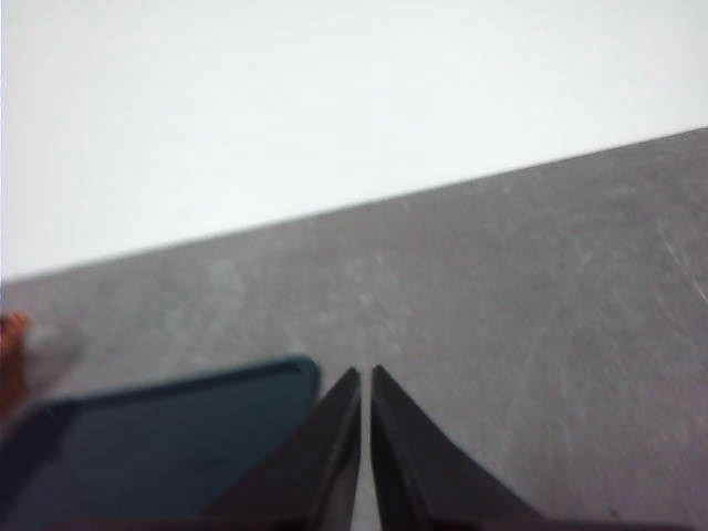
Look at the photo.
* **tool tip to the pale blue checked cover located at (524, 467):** Pale blue checked cover not found
* **hand move to the dark tray located at (144, 443):** Left 6.5 in, down 7.5 in, forward 7.8 in
